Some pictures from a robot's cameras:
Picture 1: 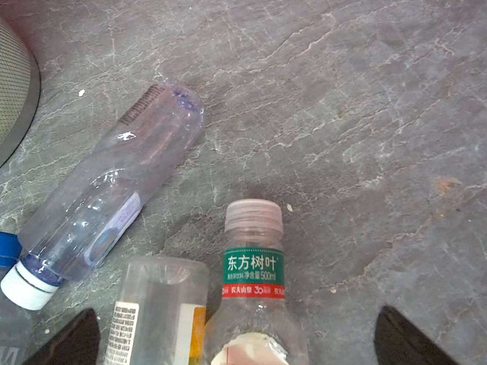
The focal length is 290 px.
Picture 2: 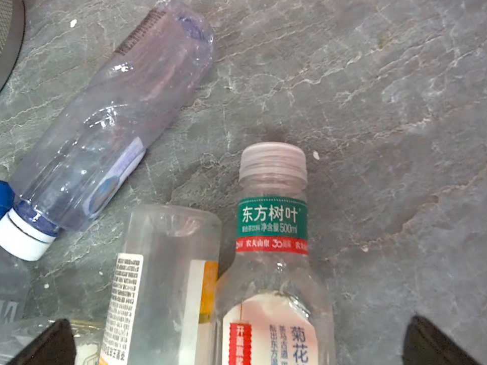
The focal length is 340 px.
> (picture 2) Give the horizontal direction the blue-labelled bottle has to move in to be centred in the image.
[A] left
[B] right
B
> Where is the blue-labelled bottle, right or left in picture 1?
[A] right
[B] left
B
